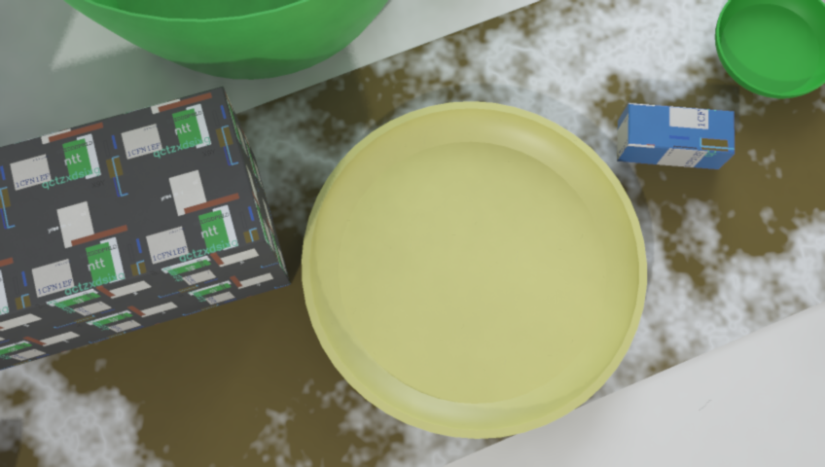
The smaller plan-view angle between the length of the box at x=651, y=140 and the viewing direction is 89°.
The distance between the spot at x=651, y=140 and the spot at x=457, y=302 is 6 in.
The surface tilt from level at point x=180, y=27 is 83°.
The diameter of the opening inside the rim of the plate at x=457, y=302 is 7 in.
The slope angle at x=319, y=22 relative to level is 79°.
